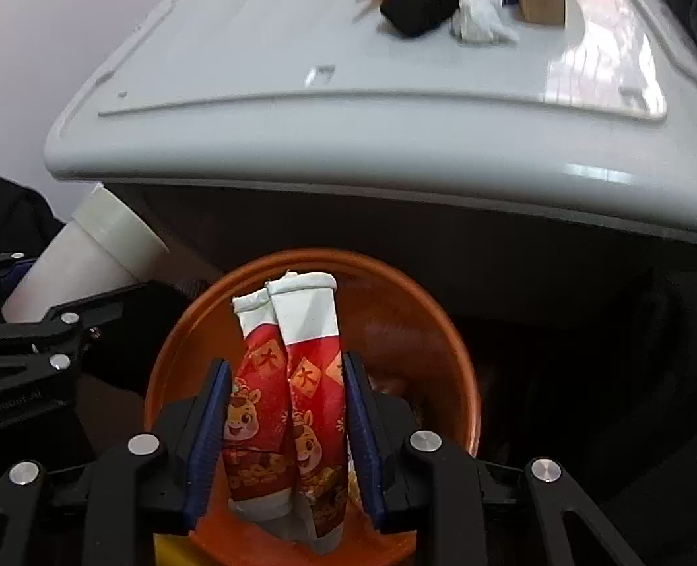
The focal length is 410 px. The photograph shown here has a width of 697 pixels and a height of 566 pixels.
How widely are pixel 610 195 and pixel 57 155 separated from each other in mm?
461

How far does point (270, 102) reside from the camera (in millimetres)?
269

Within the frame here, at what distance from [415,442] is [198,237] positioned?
1.474 feet

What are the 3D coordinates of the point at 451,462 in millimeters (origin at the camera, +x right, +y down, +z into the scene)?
(22, 36, 74)

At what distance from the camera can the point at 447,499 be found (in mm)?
64

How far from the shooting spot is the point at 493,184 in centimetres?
20.3

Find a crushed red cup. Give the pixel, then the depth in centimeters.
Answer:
(281, 405), 10.7 centimeters

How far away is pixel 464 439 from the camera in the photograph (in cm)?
22.5

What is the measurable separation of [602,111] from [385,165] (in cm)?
15.1

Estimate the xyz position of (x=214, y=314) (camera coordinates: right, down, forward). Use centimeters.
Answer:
(-10.6, 2.6, 31.1)

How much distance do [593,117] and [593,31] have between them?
0.401ft

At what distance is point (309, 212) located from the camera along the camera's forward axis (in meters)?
0.338

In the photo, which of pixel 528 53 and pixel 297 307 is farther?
pixel 528 53

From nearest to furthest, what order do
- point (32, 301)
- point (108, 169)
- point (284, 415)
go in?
1. point (284, 415)
2. point (32, 301)
3. point (108, 169)

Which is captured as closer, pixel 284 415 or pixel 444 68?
pixel 284 415

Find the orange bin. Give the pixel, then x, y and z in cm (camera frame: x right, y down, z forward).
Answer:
(442, 340), at (6.2, 3.8, 26.1)

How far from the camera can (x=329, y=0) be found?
33.4 centimetres

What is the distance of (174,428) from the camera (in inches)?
3.27

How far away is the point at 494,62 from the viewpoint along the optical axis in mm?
243
